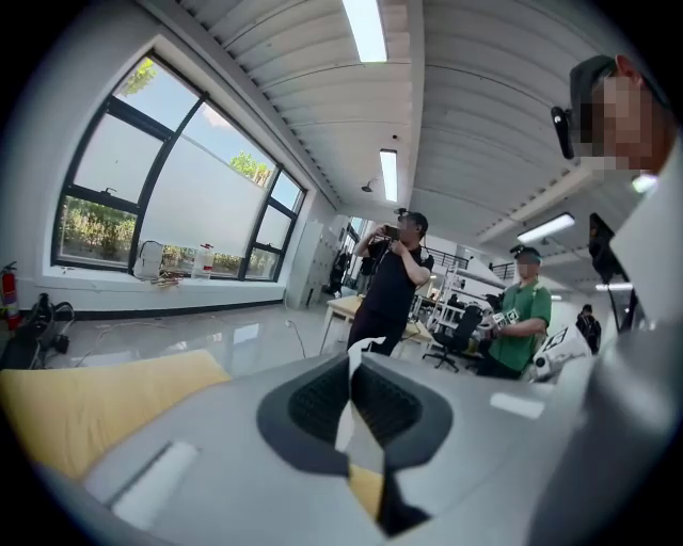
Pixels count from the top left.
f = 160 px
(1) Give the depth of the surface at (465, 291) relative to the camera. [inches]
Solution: 116.0 in, roughly.
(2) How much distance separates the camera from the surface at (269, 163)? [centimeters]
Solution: Looks like 224.6 cm.
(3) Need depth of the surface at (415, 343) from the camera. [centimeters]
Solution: 302.6 cm.
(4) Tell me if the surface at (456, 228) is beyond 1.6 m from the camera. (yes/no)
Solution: yes
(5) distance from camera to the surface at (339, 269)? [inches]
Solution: That's 172.1 in.
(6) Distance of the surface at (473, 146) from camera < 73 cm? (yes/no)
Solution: no
